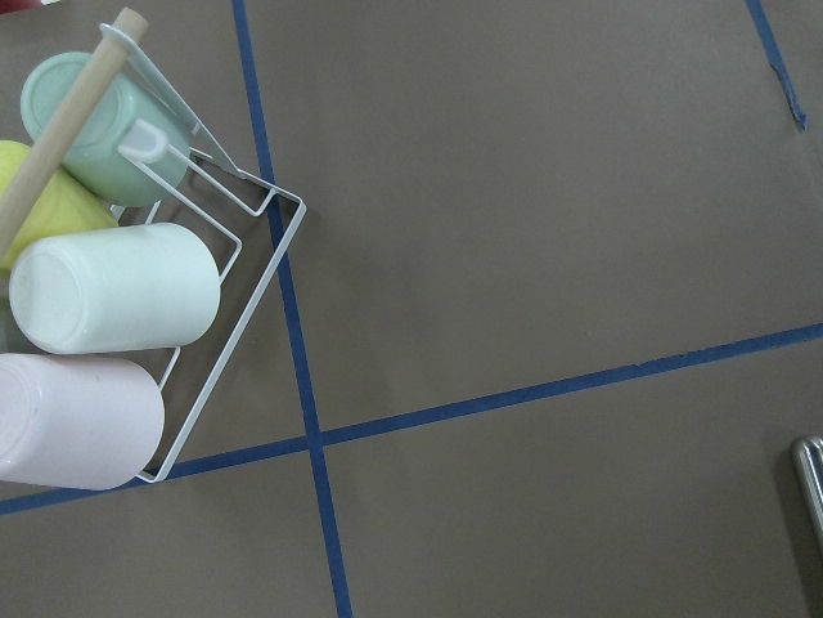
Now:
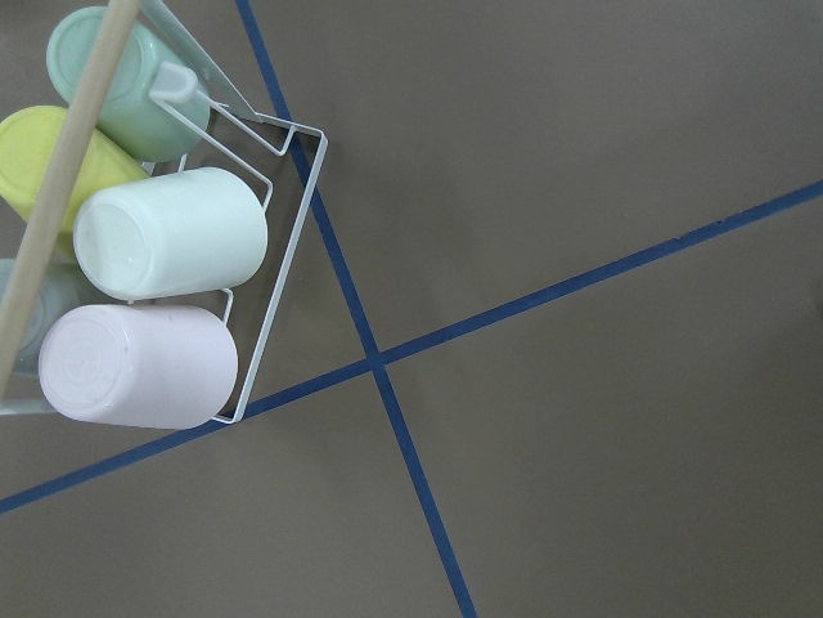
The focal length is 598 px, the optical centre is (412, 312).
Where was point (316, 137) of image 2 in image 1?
[295, 203]
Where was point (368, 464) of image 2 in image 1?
[287, 548]
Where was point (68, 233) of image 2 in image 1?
[7, 272]
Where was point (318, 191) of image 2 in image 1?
[287, 257]
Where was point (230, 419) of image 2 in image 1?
[153, 477]
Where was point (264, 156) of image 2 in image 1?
[238, 214]
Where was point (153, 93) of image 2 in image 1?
[122, 148]
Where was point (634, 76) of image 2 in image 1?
[617, 197]
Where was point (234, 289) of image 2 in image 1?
[181, 346]
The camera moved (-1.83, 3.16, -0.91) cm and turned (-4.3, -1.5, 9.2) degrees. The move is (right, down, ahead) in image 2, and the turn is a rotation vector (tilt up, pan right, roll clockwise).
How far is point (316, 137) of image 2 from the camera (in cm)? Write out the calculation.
Same point in image 1: (295, 203)
Lens distortion: small
Without the rotation = (295, 203) rotated by (4.3, 1.5, -9.2) degrees = (290, 176)
Shift in y = 176 - 137 = 39 px
Pixels from centre = 176 - 312 = -136 px
Depth = (focal length * move down - pixels from centre * move ahead) / shift = (598 * 3.16 - (-136) * (-0.91)) / 39 = (1889.68 - 123.76) / 39 = 1765.92 / 39 = 45.3 cm
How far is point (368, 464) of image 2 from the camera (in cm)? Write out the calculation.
Same point in image 1: (287, 548)
Lens distortion: small
Without the rotation = (287, 548) rotated by (4.3, 1.5, -9.2) degrees = (341, 512)
Shift in y = 512 - 464 = 48 px
Pixels from centre = 512 - 312 = 200 px
Depth = (focal length * move down - pixels from centre * move ahead) / shift = (598 * 3.16 - 200 * (-0.91)) / 48 = (1889.68 - (-182)) / 48 = 2071.68 / 48 = 43.2 cm
